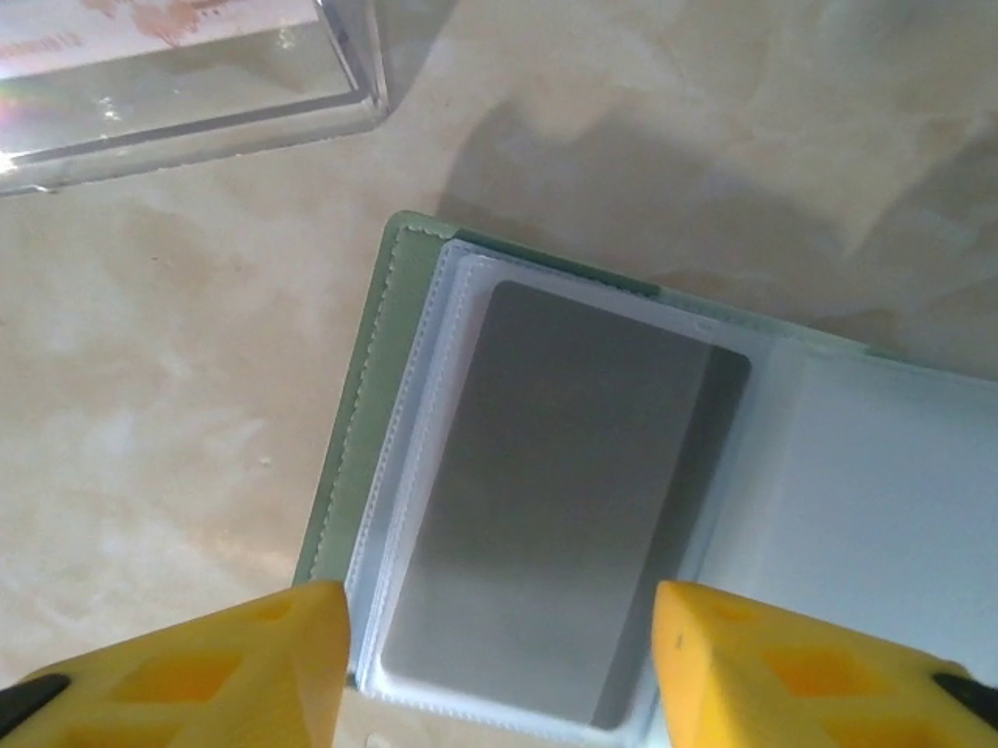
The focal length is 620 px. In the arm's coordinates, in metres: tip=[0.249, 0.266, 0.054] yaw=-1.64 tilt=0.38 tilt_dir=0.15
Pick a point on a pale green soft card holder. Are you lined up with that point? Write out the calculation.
Pale green soft card holder: pixel (827, 468)
Going straight down, the gripper lands at: (515, 541)
Offset right in the picture ≈ 0.060 m
Offset up in the picture ≈ 0.016 m
Picture right, in the arm's axes = (cos(yaw), sin(yaw)) = (cos(-1.64), sin(-1.64)) = (-0.069, -0.998)
Picture up, in the arm's axes = (-sin(yaw), cos(yaw)) = (0.998, -0.069)
Move = offset right * picture right + offset up * picture up = 0.060 * (-0.069, -0.998) + 0.016 * (0.998, -0.069) = (0.012, -0.061) m
Goal = tip + move = (0.249, 0.266) + (0.012, -0.061) = (0.261, 0.205) m
Distance to move = sqrt(0.012^2 + (-0.061)^2) = 0.062 m
Lined up (within 0.02 m)? 0.062 >= 0.02, so no
